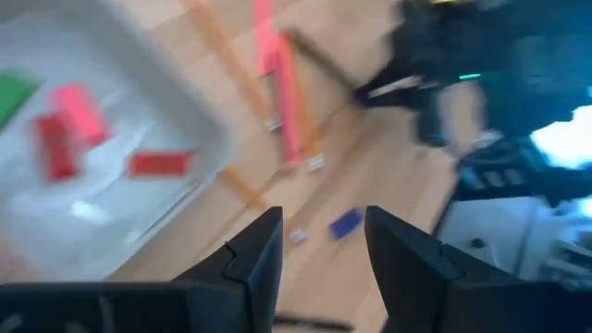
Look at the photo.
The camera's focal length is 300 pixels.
Reading the image from its right edge, does the green eraser @ <19, 84> come later than the blue eraser @ <344, 226>? Answer: yes
If this image were a map with north pointing up, which of the green eraser @ <19, 84> or the small red rectangular eraser @ <58, 157> would lie further north? Answer: the green eraser
Suppose the robot spins its wrist half a turn around the camera's viewing axis. Would the blue eraser @ <344, 226> then appear right or left of the small red rectangular eraser @ <58, 157>? Answer: left
Which would a lidar pulse from the camera bounce back from sooner: the blue eraser @ <344, 226> or the small red rectangular eraser @ <58, 157>? Answer: the small red rectangular eraser
Cropping slivers off the image's upper edge, which object is lost sooner, the blue eraser @ <344, 226> or the green eraser @ <19, 84>? Answer: the green eraser
If the camera faces along -z, as in OpenGL, which would have the larger z coordinate, the green eraser @ <19, 84> or the blue eraser @ <344, 226>? Answer: the green eraser
